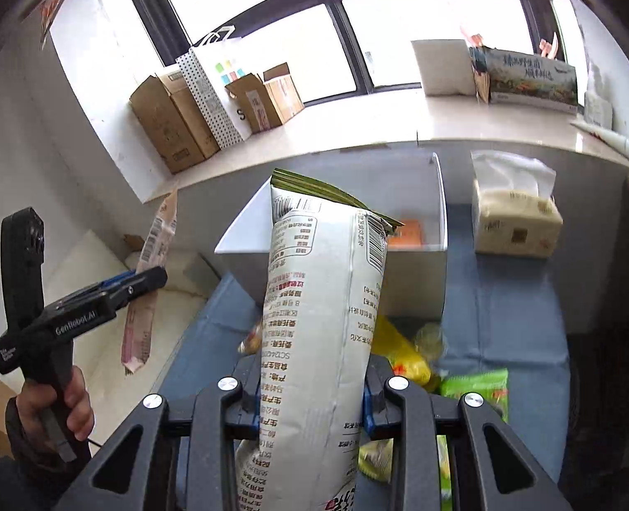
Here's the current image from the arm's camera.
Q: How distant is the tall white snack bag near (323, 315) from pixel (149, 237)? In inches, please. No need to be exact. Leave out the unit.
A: 7
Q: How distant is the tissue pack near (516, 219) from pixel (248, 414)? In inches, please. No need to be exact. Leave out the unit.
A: 14
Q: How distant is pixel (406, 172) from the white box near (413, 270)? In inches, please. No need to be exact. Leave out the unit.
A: 8
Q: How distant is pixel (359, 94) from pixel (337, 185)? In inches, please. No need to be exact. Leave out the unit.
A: 24
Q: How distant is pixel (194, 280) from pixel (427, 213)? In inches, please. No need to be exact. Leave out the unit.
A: 31
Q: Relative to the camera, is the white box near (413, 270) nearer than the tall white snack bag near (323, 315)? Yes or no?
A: No
